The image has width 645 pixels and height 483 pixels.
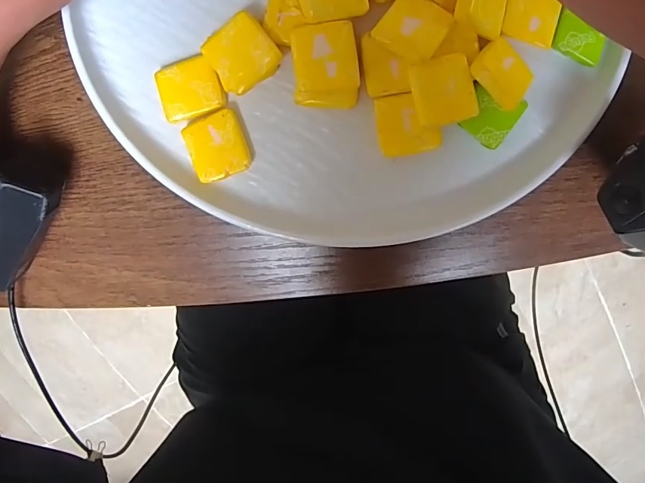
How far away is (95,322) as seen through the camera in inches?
44.27

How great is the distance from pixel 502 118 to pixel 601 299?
3.515 ft

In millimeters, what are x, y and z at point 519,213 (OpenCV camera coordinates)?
(87, -11, 192)

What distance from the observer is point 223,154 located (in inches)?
6.58

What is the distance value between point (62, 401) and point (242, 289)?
1.32m

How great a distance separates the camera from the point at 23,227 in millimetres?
170

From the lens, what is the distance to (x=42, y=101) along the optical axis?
0.18 m

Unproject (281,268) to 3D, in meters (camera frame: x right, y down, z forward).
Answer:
(-0.018, 0.012, 0.208)

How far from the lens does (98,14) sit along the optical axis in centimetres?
15.5

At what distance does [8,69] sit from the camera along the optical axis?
17.8cm

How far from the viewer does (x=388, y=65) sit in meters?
0.15

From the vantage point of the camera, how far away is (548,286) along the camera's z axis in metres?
1.00

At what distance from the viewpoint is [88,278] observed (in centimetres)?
21.4

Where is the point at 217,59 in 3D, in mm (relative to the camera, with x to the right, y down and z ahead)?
(-37, -63, 150)
